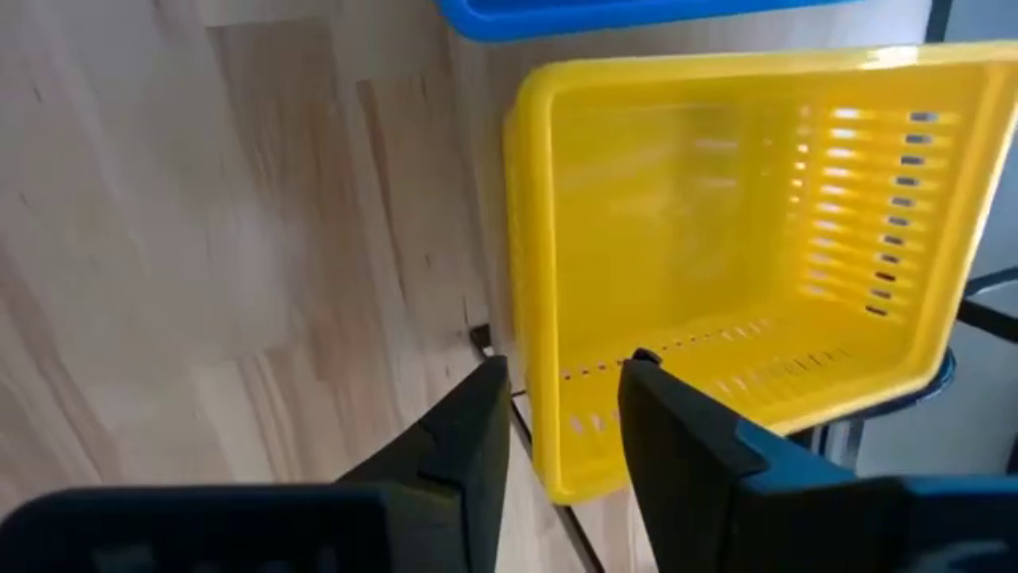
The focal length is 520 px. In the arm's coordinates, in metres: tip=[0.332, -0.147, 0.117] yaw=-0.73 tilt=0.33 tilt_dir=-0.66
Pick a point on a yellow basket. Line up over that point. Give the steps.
Yellow basket: pixel (751, 191)
Spot straight below the gripper: (522, 325)
Offset right in the picture: about 0.133 m
Offset up in the picture: about 0.019 m
Picture right, in the arm's axes = (cos(yaw), sin(yaw)) = (cos(-0.73), sin(-0.73)) = (0.745, -0.667)
Picture up, in the arm's axes = (-sin(yaw), cos(yaw)) = (0.667, 0.745)
Move = offset right * picture right + offset up * picture up = 0.133 * (0.745, -0.667) + 0.019 * (0.667, 0.745) = (0.112, -0.075) m
Goal = tip + move = (0.332, -0.147) + (0.112, -0.075) = (0.444, -0.222) m
Length of the move = sqrt(0.112^2 + (-0.075)^2) = 0.135 m
Lined up already (within 0.02 m)? 0.135 >= 0.02, so no
